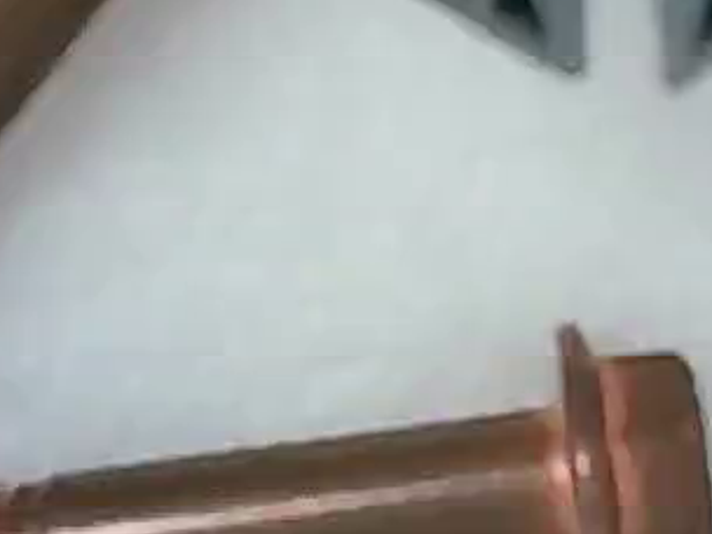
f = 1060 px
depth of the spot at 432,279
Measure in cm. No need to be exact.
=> Roughly 17 centimetres.
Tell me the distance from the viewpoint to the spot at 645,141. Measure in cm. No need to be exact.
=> Roughly 17 centimetres.
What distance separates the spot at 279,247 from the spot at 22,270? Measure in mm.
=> Roughly 41 millimetres.
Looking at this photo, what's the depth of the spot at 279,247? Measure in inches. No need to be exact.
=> Roughly 7 inches.
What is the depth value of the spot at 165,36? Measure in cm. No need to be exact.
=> Roughly 18 centimetres.
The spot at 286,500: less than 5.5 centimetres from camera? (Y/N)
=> N.
